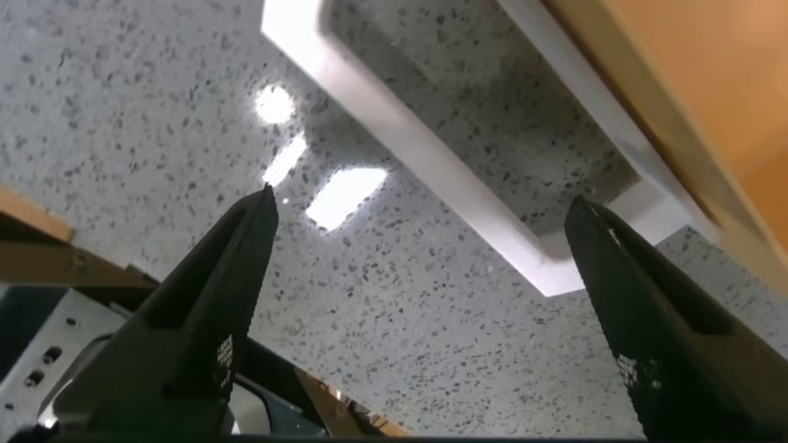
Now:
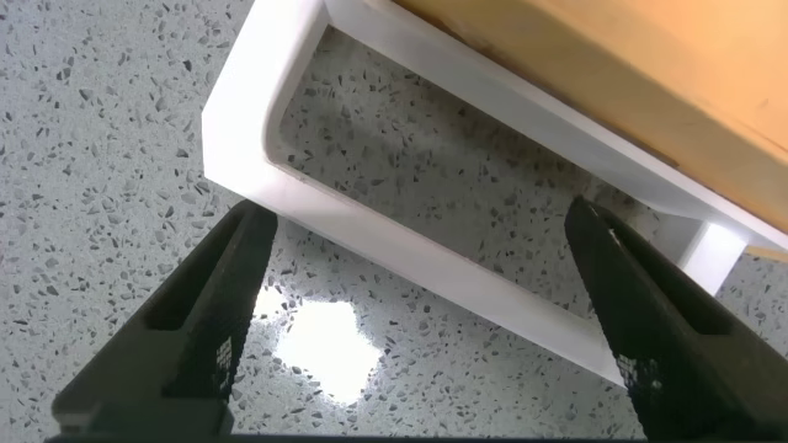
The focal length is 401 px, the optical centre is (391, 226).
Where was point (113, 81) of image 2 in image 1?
out of view
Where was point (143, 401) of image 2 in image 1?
on the gripper
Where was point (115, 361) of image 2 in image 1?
on the gripper
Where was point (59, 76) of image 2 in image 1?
out of view
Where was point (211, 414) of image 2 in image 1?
on the gripper
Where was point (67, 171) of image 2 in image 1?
out of view
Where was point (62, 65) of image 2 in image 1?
out of view
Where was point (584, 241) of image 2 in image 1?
on the gripper
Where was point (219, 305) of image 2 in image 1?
on the gripper
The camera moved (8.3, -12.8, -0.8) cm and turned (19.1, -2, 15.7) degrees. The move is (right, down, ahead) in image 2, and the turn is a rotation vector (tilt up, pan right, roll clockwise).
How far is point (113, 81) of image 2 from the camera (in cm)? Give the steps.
Match in image 1: out of view, so can't triangulate
Depth by eye ≈ 13.9 cm
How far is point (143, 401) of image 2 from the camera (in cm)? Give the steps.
Match in image 1: it moves with the camera, so can't triangulate
Depth by eye ≈ 6.5 cm
